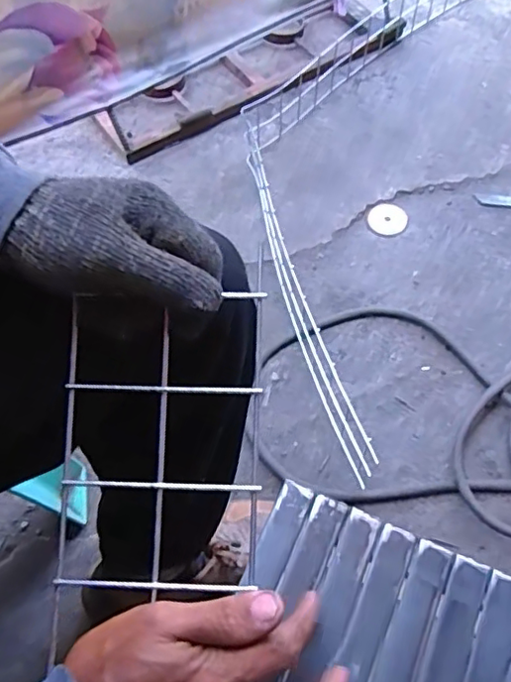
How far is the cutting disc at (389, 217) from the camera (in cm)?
105.6
